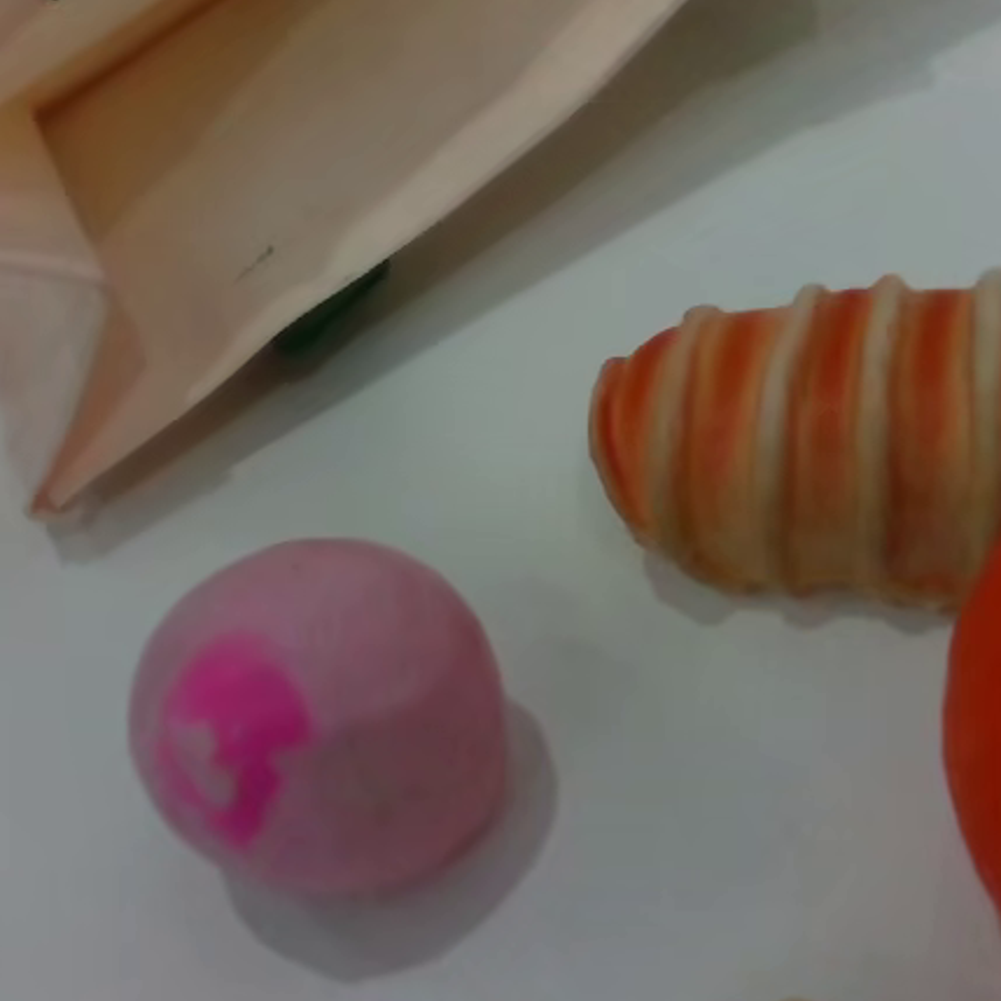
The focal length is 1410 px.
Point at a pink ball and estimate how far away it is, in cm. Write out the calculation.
Position in the image: (323, 705)
Opposite edges: (130, 728), (503, 707)
Size in the image = √((503 - 130)² + (728 - 707)²) = 374 px
Actual size ≈ 6.1 cm
Depth = focal length · actual size / size in the image = 1410 · 6.1 / 374 = 23.0 cm
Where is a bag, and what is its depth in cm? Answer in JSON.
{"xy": [141, 169], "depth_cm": 43.0}
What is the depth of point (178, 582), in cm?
32.0
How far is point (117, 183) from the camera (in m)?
0.431
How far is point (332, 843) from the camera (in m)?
0.222
